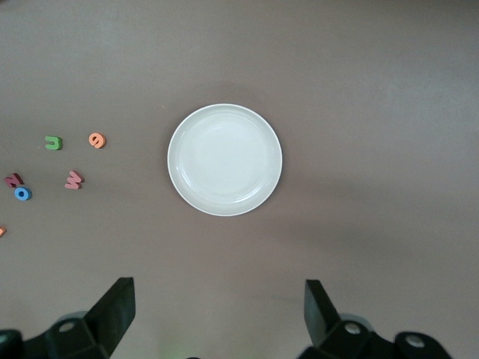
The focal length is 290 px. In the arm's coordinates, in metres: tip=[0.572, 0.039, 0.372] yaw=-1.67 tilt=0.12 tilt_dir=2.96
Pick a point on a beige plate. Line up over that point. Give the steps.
Beige plate: pixel (224, 159)
Going straight down, the gripper lands at: (235, 166)
Offset right in the image ~ -0.018 m
Offset up in the image ~ 0.012 m
Image right, in the arm's axes = (cos(yaw), sin(yaw)) = (cos(-1.67), sin(-1.67)) = (-0.099, -0.995)
Image up, in the arm's axes = (-sin(yaw), cos(yaw)) = (0.995, -0.099)
Move = offset right * image right + offset up * image up = -0.018 * (-0.099, -0.995) + 0.012 * (0.995, -0.099) = (0.014, 0.017) m
New position = tip + move = (0.572, 0.039) + (0.014, 0.017) = (0.586, 0.056) m
Length of the move = sqrt(0.014**2 + 0.017**2) = 0.022 m
Already lined up (within 0.02 m)? 0.022 >= 0.02, so no
